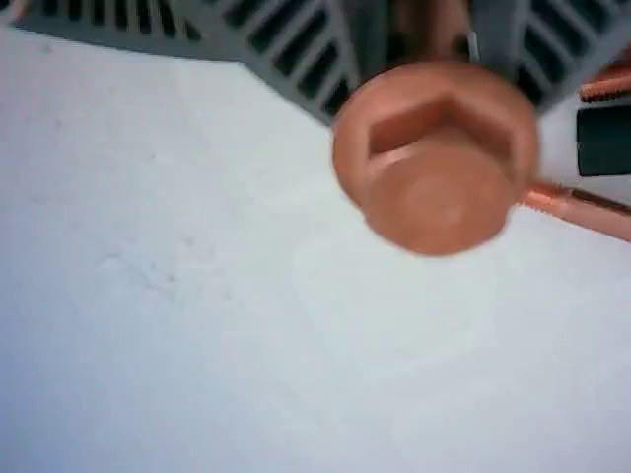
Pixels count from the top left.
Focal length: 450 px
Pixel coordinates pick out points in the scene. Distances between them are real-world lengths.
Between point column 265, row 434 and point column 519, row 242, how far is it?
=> 6.6 inches.
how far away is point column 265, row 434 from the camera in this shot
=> 8.5 inches.
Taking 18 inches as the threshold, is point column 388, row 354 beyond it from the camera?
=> No.
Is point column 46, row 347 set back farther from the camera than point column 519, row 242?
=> No.
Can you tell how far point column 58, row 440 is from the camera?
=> 7.7 inches.
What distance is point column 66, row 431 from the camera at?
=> 7.7 inches.
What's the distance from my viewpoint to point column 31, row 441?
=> 7.6 inches.
